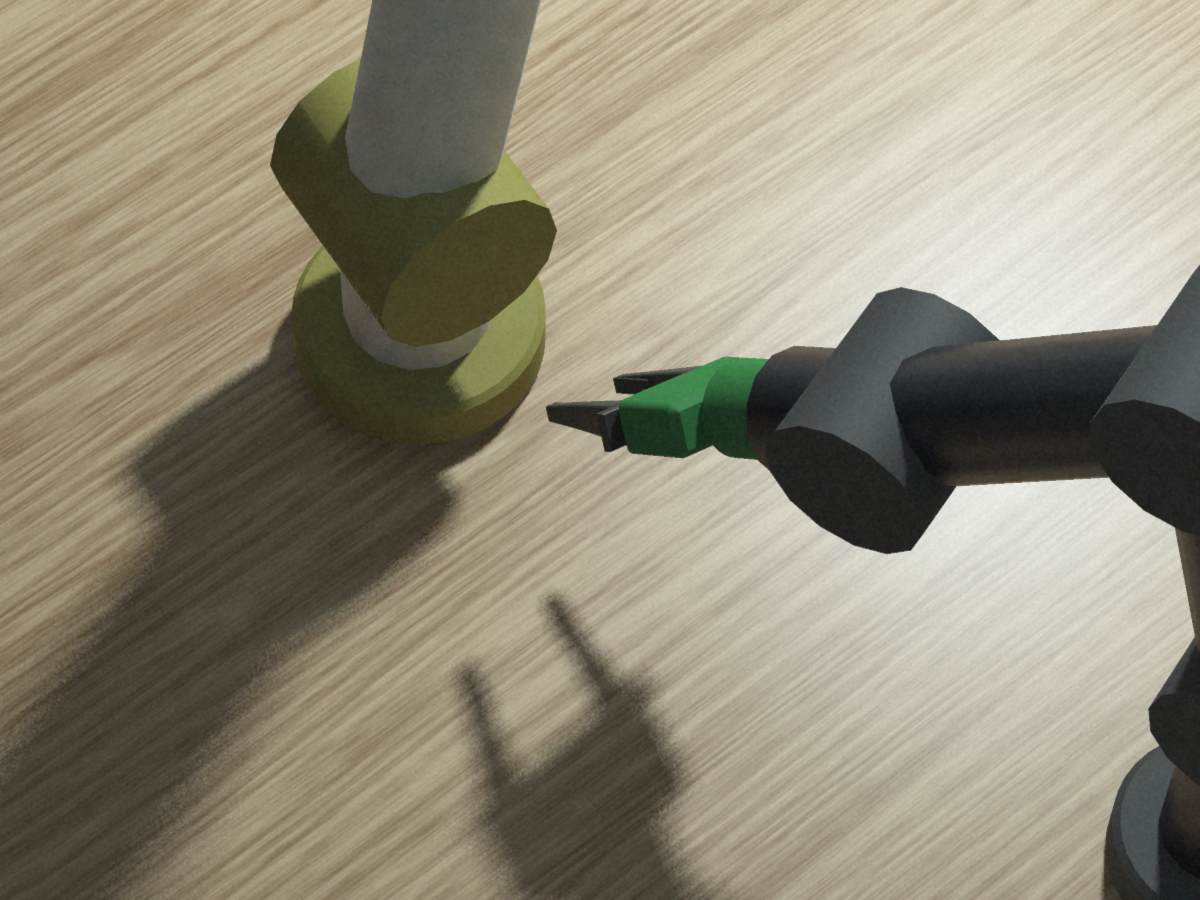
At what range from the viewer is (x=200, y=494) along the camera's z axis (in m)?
2.08

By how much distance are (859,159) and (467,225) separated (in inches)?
13.61

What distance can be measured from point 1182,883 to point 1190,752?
0.14m

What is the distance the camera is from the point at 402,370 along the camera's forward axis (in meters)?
2.09

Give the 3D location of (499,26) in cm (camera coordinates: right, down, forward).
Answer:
(-5.0, -21.2, 186.3)

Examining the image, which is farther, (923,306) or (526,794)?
(526,794)

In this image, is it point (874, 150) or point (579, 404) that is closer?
point (579, 404)

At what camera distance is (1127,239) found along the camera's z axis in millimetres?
2182

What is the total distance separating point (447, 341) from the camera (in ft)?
6.79

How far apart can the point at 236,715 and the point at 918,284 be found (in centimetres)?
47.6

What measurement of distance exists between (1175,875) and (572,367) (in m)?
0.46

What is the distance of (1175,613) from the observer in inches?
80.70

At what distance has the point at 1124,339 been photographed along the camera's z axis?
5.474 ft

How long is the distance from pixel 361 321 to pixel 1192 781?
0.53 metres

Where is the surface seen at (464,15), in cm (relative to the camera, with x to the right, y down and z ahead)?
(-6.7, -21.6, 185.1)

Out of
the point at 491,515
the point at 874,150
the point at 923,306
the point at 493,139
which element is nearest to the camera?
the point at 923,306

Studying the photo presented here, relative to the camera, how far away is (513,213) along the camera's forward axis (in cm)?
197.0

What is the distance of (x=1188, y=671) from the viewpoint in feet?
5.83

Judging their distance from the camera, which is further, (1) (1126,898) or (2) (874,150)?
(2) (874,150)

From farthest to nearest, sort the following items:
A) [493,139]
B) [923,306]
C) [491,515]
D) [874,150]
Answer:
1. [874,150]
2. [491,515]
3. [493,139]
4. [923,306]

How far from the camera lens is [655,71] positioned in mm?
2243

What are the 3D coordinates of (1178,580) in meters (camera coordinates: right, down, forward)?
(0.320, 0.072, 2.061)

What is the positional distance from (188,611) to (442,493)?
0.517ft
